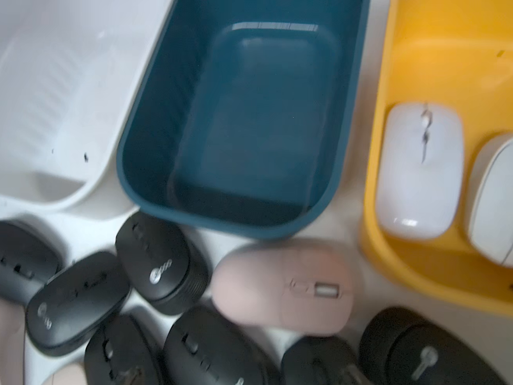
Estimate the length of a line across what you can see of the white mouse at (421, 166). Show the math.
Real span ≈ 10.8 cm
Edge pixels: (411, 239), (430, 103)
Span in the image = √((430 − 411)² + (239 − 103)²) = 137 px
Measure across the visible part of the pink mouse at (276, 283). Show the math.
Real span ≈ 10.6 cm
Edge pixels: (213, 274), (353, 294)
Span in the image = √((353 − 213)² + (294 − 274)²) = 141 px
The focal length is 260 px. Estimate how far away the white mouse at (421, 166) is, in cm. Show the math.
Distance from the camera = focal length × real span ÷ span in the image = 260 × 10.8 ÷ 137 = 20.5 cm
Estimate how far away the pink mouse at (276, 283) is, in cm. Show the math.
Distance from the camera = focal length × real span ÷ span in the image = 260 × 10.6 ÷ 141 = 19.5 cm
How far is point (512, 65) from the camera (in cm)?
23.1
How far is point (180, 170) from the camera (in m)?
0.26
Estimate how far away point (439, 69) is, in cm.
24.1
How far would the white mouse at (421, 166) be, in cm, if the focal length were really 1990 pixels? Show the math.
Distance from the camera = focal length × real span ÷ span in the image = 1990 × 10.8 ÷ 137 = 156.9 cm
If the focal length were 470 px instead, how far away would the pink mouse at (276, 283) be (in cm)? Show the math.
Distance from the camera = focal length × real span ÷ span in the image = 470 × 10.6 ÷ 141 = 35.3 cm
